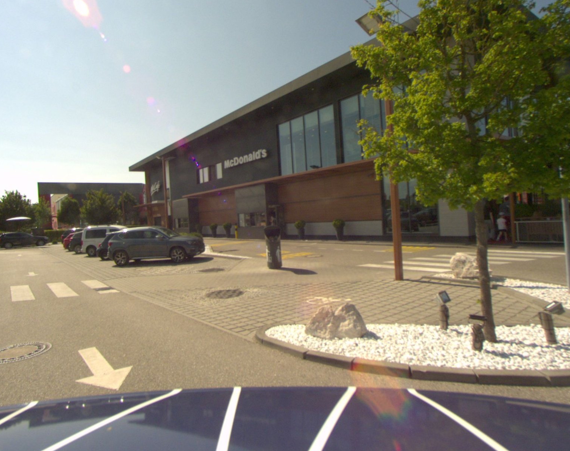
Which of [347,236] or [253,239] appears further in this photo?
[253,239]

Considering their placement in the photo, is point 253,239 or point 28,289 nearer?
point 28,289

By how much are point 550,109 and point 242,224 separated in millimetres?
22887

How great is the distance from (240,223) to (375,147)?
25784mm

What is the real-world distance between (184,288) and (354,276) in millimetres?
4668

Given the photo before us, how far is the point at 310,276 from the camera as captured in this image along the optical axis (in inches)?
389

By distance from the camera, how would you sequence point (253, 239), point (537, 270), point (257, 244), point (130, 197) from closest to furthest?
1. point (537, 270)
2. point (257, 244)
3. point (253, 239)
4. point (130, 197)

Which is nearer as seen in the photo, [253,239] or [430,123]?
[430,123]

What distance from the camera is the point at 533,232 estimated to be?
44.9 feet

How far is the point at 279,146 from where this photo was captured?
23566 mm

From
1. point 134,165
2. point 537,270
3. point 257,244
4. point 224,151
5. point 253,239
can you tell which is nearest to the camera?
point 537,270

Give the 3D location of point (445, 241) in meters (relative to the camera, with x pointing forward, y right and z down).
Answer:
(15.97, 6.84, 0.70)

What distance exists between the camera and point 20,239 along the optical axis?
101 ft

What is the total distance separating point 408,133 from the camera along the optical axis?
3967mm

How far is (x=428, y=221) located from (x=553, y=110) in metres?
1.39

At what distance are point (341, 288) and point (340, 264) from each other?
383cm

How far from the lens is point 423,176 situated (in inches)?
166

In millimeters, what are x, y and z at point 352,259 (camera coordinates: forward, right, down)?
(13327, 2429, 1271)

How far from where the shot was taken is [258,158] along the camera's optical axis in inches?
967

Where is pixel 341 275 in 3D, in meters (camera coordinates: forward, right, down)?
(9.89, 1.50, 1.40)

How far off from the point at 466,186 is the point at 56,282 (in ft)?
41.2

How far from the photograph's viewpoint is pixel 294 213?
891 inches

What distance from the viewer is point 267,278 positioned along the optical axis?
9.90 meters
